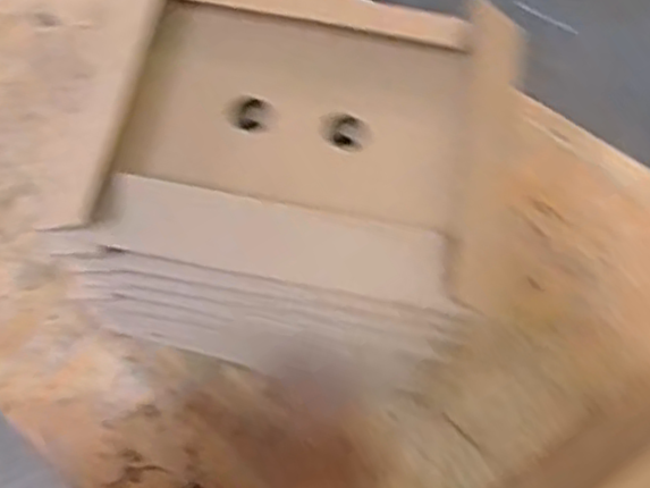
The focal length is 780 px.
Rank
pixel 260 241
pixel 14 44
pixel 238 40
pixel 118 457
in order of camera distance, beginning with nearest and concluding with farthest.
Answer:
pixel 260 241 → pixel 238 40 → pixel 118 457 → pixel 14 44

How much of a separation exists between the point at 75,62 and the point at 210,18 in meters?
0.344

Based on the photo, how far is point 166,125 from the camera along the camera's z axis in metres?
0.543

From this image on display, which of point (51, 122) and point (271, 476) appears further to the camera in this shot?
point (51, 122)

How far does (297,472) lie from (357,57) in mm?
342

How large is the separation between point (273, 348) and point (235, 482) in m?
0.116

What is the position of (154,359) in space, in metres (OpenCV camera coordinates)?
(-0.152, 0.101, 0.701)

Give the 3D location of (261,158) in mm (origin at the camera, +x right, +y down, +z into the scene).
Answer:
(-46, -62, 564)

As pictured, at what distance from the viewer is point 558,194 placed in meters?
0.798

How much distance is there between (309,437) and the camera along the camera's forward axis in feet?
2.223

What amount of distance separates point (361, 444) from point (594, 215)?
0.333 metres

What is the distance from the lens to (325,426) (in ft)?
2.238

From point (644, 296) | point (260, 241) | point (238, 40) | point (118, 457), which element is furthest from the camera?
point (644, 296)

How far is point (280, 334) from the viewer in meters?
0.610

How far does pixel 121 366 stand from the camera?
697mm

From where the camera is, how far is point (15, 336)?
712 mm

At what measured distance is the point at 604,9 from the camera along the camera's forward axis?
234.4 cm

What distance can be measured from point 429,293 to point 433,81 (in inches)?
6.52

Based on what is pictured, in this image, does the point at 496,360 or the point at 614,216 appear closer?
the point at 496,360

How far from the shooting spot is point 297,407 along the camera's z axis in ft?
2.251

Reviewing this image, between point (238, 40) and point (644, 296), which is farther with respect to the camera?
point (644, 296)

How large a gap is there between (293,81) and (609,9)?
204.2 cm

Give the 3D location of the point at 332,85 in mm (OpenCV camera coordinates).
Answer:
(6, -119, 580)
